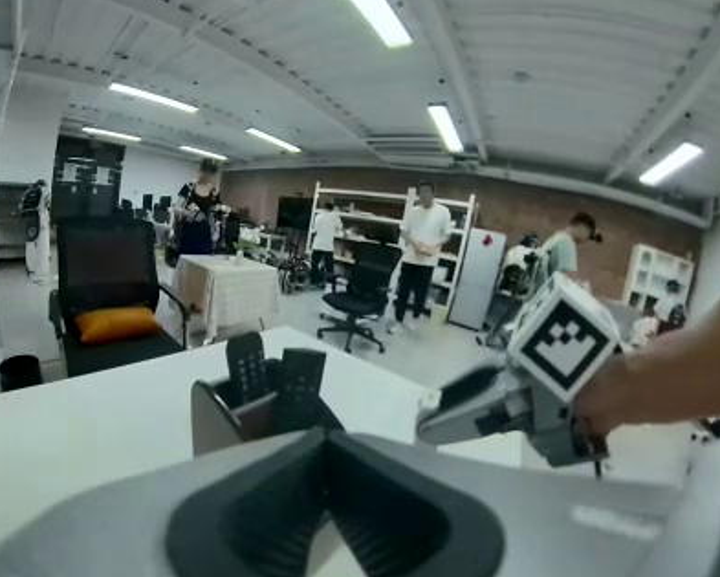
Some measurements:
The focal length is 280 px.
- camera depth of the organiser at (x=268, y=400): 9.7 inches.
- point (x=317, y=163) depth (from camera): 202.0 inches.
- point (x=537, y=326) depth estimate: 7.9 inches.
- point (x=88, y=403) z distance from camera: 10.1 inches.
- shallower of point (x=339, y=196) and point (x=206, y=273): Point (x=206, y=273).
